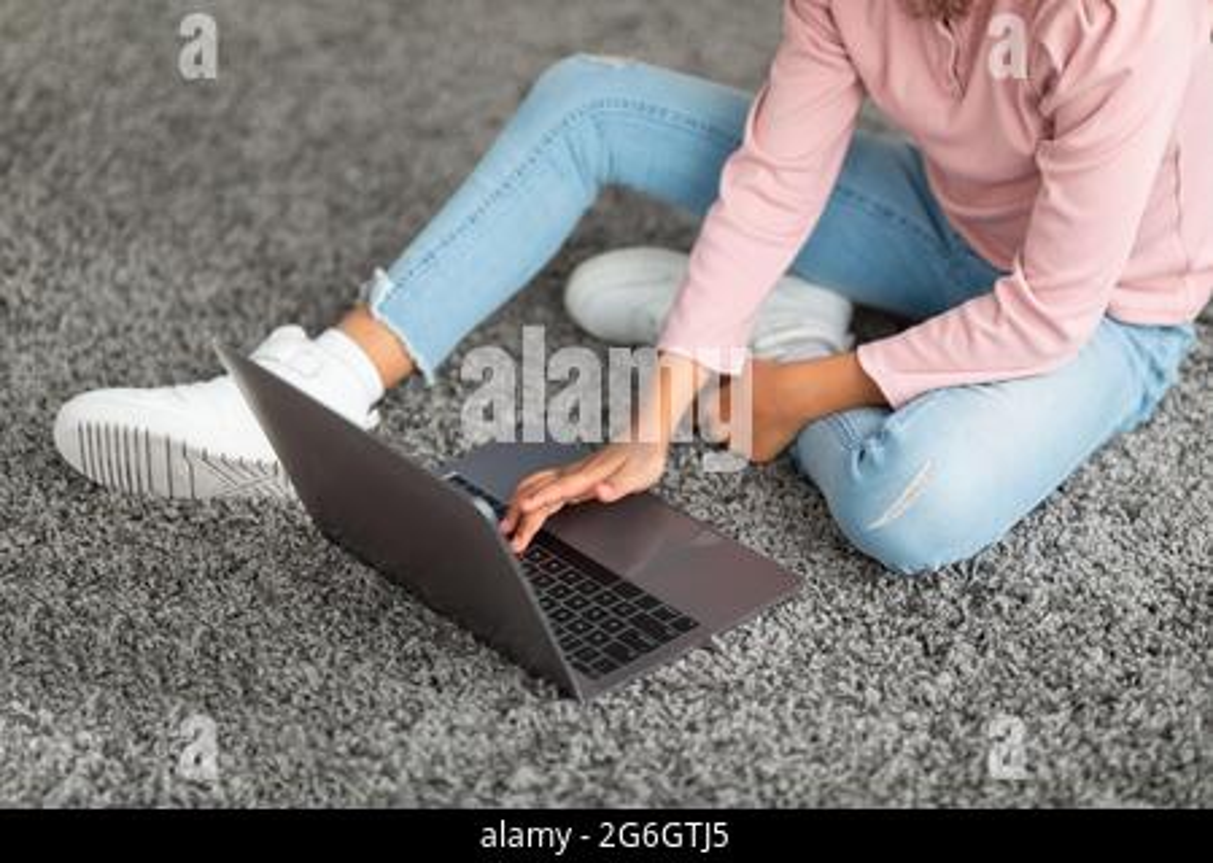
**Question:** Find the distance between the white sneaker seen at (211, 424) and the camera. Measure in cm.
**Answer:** 236.6 centimetres

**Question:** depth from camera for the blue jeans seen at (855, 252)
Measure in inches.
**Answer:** 100.9 inches

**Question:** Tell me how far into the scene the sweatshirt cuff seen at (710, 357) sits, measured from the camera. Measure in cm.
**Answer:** 239.7 centimetres

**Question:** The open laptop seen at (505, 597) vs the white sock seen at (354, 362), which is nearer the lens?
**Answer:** the open laptop

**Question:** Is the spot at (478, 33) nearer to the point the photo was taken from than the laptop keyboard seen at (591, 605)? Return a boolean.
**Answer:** false

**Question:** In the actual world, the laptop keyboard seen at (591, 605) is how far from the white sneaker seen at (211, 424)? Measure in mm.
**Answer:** 363 millimetres

